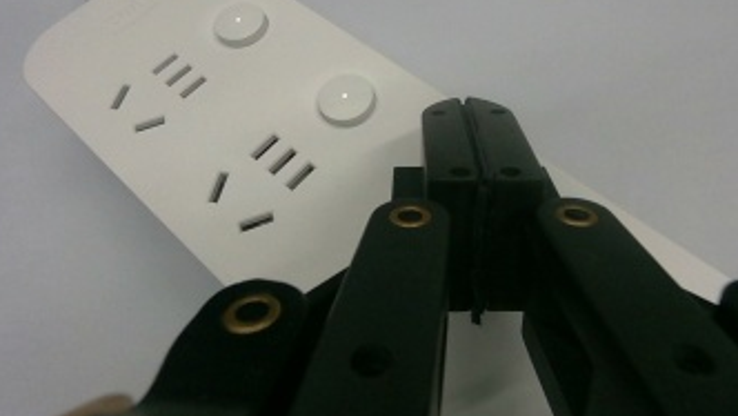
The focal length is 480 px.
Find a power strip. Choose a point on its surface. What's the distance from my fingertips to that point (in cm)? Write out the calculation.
Where the fingertips would meet: at (472, 173), depth ~ 11.2 cm
Power strip: at (243, 114), depth ~ 12.5 cm
Forward = object depth - fingertip depth = 12.5 - 11.2 = 1.3 cm
Right of the fingertips ~ -5.8 cm
Down from the fingertips ~ -1.5 cm
Straight-line distance = sqrt(forward**2 + right**2 + down**2) = sqrt(1.3**2 + (-5.8)**2 + (-1.5)**2) = 6.1 cm
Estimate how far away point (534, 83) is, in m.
0.16
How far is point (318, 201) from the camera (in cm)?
11.2
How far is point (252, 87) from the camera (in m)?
0.13
